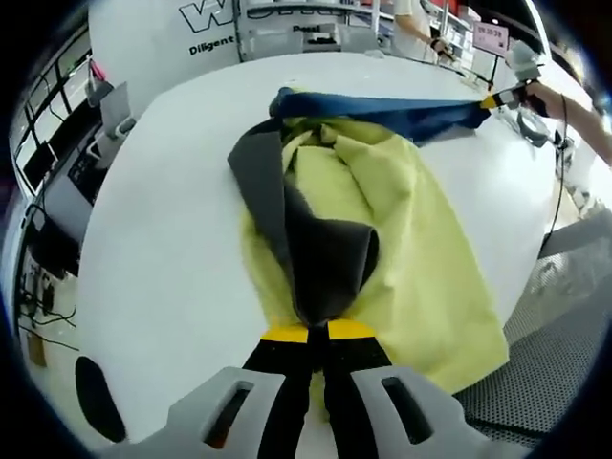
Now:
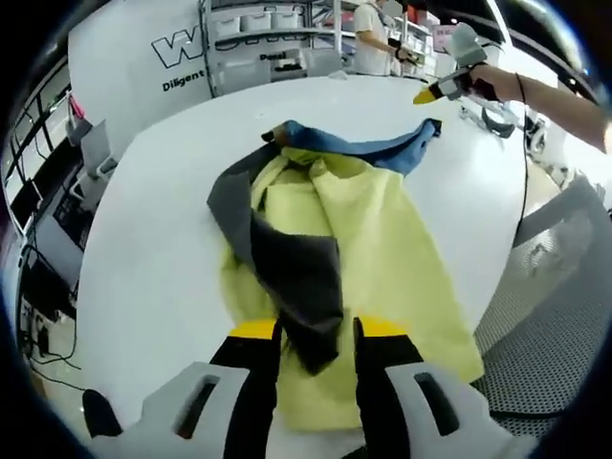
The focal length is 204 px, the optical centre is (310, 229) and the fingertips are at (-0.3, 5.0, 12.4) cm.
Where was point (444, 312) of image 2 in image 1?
[475, 302]
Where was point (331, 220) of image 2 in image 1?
[363, 196]
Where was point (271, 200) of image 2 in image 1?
[299, 163]
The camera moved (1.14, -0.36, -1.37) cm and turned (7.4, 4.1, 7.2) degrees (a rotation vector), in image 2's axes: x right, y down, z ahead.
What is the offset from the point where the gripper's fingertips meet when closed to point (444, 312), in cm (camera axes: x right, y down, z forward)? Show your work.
Same point in image 1: (475, 302)
Lens distortion: too large to triangulate
Depth by eye ≈ 13.6 cm
Right of the camera ≈ 11.4 cm
Down from the camera ≈ 7.1 cm
Offset = (right, down, depth) - fingertips = (11.4, 7.1, 13.6) - (-0.3, 5.0, 12.4) = (11.7, 2.1, 1.2) cm
Between the fingers? no
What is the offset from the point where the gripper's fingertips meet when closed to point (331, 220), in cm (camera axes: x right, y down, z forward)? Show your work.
Same point in image 1: (363, 196)
Lens distortion: too large to triangulate
Depth by eye ≈ 20.1 cm
Right of the camera = (x - centre x) × depth / focal length = (331 - 310) × 20.1 / 204 = 2.1 cm
Down from the camera = (y - centre y) × depth / focal length = (220 - 229) × 20.1 / 204 = -0.9 cm
Offset = (right, down, depth) - fingertips = (2.1, -0.9, 20.1) - (-0.3, 5.0, 12.4) = (2.4, -5.9, 7.7) cm
Between the fingers? no
